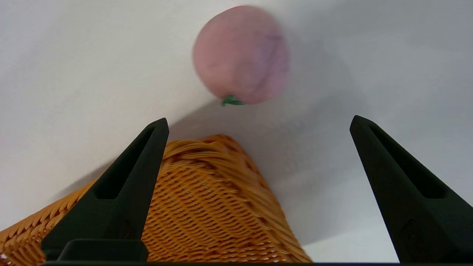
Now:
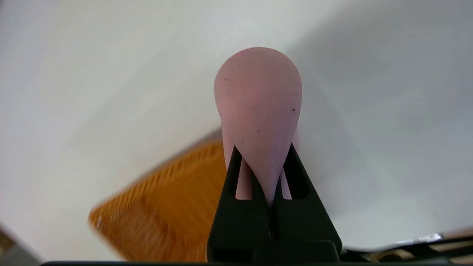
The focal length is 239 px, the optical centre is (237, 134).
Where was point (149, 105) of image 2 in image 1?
[80, 81]
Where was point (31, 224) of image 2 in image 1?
out of view
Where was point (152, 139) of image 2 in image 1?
[89, 132]
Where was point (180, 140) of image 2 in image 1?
[130, 134]
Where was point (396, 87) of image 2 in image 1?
[441, 60]
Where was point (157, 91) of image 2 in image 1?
[92, 60]
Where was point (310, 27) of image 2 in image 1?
out of view
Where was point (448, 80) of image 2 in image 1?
out of view
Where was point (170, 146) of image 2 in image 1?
[117, 142]
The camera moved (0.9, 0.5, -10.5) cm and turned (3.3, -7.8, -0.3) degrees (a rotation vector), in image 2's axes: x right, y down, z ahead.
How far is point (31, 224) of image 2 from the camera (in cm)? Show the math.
Match in image 1: out of view, so can't triangulate
Depth by eye: about 60.7 cm
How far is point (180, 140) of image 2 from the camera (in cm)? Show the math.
Match in image 1: (130, 134)
Lens distortion: small
Corrected for the turn = (130, 134) rotated by (-3.3, 7.8, 0.3) degrees = (167, 147)
Parallax in x = 167 - 180 = -13 px
Pixels from centre = 167 - 237 = -70 px
Depth = (focal length * move right - pixels from centre * move ahead) / parallax = (239 * 0.9 - (-70) * (-10.5)) / (-13) = (215.1 - 735) / (-13) = -519.9 / (-13) = 40.0 cm
